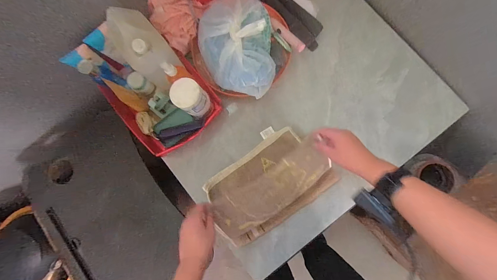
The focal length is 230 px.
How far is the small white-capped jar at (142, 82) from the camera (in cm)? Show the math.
Edges: (127, 75), (152, 93)
True size ≈ 9.3 cm
Size in the image = √((152 − 127)² + (93 − 75)²) = 31 px
Depth = focal length × true size / size in the image = 230 × 9.3 / 31 = 69.0 cm
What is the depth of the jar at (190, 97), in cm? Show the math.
Edges: (174, 82), (205, 113)
True size ≈ 12.1 cm
Size in the image = √((205 − 174)² + (113 − 82)²) = 44 px
Depth = focal length × true size / size in the image = 230 × 12.1 / 44 = 63.2 cm
